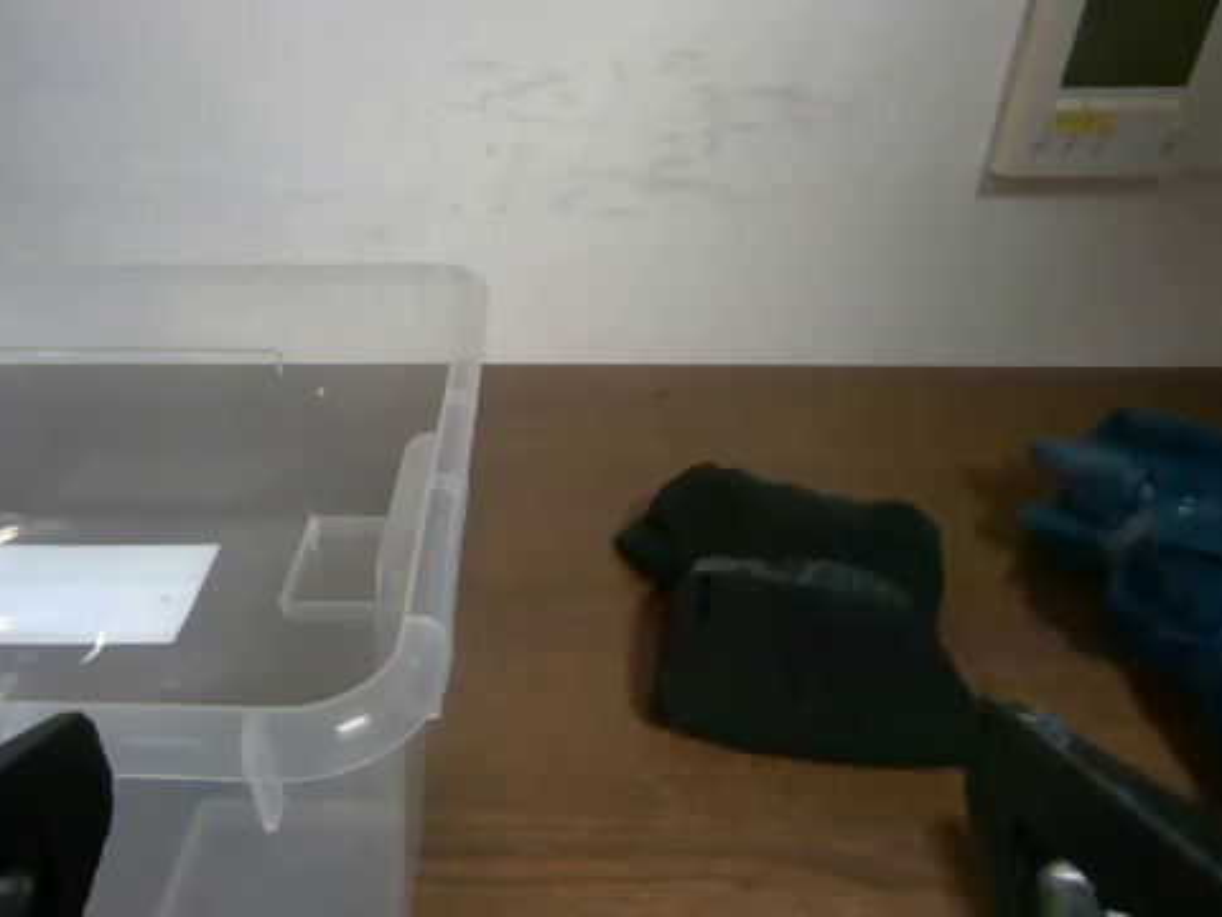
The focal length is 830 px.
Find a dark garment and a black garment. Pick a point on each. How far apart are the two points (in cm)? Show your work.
Dark garment: at (724, 513), depth ~ 38.8 cm
Black garment: at (803, 673), depth ~ 30.6 cm
Difference in the image plane ~ 5.5 cm
Depth difference = 38.8 - 30.6 = 8.2 cm
Straight-line distance = sqrt(difference in the image plane**2 + depth difference**2) = sqrt(5.5**2 + 8.2**2) = 9.9 cm
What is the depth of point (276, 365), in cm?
39.1
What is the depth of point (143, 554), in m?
0.407
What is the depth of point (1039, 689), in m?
0.337
